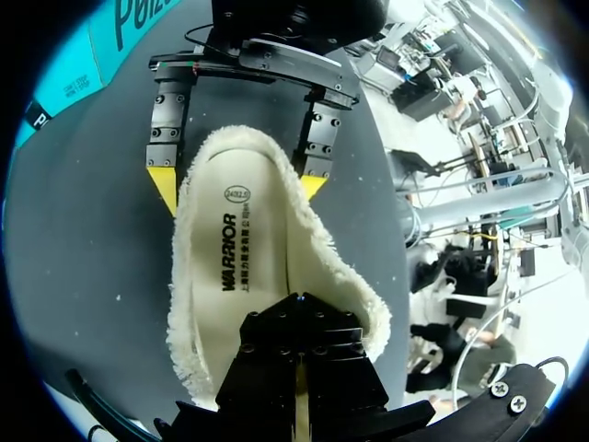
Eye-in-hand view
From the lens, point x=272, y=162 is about 0.131 meters away.
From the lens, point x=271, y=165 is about 0.132 meters away.
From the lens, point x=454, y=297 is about 1.376 meters away.
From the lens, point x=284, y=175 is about 0.120 meters away.
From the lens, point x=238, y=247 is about 0.125 meters away.
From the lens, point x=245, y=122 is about 0.164 meters away.
